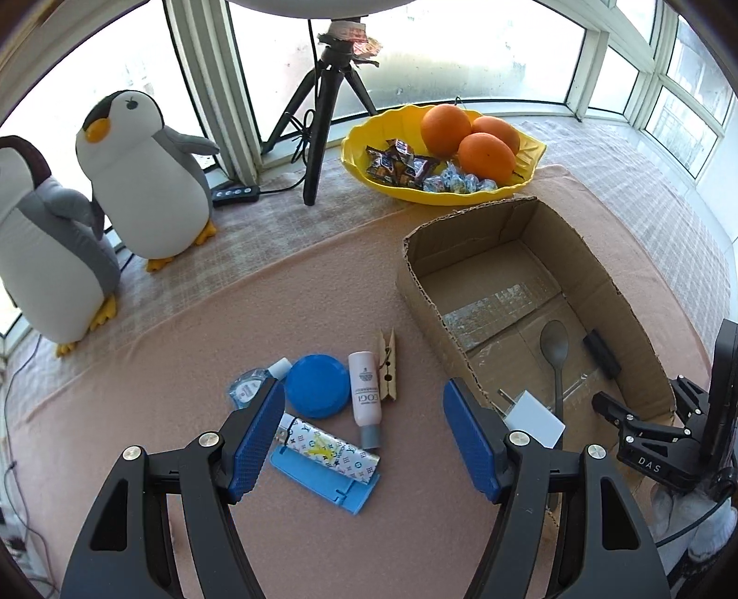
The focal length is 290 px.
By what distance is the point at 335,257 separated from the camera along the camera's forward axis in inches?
10.78

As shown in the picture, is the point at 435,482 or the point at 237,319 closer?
the point at 435,482

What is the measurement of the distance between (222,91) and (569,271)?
40.3 centimetres

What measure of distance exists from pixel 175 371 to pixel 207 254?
136 millimetres

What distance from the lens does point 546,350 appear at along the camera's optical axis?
0.700ft

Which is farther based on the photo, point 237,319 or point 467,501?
point 237,319

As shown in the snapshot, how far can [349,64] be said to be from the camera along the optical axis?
238 mm

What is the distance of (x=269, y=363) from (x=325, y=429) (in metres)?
0.07

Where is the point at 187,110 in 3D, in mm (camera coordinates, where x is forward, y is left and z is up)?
(249, 229, 242)

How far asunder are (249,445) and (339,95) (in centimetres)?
44.8

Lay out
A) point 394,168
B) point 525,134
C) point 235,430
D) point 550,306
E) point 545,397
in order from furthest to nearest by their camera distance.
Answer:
point 525,134, point 394,168, point 550,306, point 545,397, point 235,430

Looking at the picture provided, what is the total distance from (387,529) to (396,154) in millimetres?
357

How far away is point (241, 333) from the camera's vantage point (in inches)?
9.24

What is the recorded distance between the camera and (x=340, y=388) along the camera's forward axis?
0.652 feet

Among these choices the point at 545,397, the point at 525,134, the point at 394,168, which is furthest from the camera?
the point at 525,134

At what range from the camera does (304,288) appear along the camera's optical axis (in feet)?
0.84

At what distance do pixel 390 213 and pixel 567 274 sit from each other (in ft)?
0.65

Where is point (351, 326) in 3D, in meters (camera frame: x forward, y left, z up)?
(0.237, 0.015, -0.023)

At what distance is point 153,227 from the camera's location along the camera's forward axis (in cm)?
23.4

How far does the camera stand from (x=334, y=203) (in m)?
0.32

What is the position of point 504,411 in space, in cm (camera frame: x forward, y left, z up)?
(19.1, -10.5, -8.5)

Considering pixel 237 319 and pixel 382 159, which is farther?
pixel 382 159

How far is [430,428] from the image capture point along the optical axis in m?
0.19
